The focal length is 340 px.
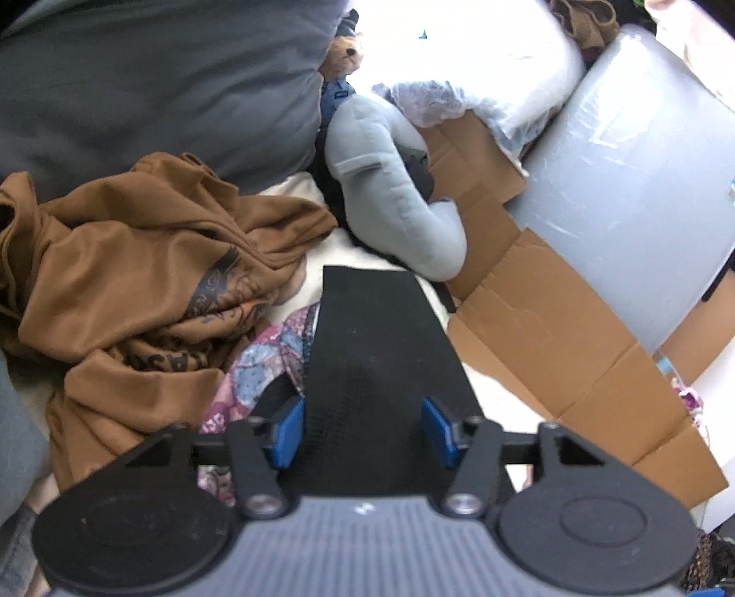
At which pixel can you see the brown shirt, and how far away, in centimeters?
(152, 275), 17.1 centimeters

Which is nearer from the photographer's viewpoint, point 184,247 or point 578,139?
point 184,247

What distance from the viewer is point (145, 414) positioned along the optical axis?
141 millimetres

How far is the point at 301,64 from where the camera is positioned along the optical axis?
0.290 meters

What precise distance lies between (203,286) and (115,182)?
0.309 ft

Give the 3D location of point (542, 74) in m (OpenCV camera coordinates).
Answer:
(0.283, -0.400, 0.375)

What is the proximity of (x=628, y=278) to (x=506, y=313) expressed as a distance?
250 mm

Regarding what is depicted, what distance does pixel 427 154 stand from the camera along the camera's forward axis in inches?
20.05

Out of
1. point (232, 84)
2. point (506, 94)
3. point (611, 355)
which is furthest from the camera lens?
point (611, 355)

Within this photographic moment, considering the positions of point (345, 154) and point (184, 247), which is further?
point (345, 154)

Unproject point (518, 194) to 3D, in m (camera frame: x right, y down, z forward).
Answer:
(0.263, -0.223, 0.507)

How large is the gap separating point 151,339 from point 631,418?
71.3 centimetres

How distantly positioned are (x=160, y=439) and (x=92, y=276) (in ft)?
0.418

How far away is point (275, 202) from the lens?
0.945 ft

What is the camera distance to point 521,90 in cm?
39.7

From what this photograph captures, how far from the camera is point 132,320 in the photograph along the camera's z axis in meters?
0.154

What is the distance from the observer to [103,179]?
154 mm

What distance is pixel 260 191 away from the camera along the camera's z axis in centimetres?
32.3
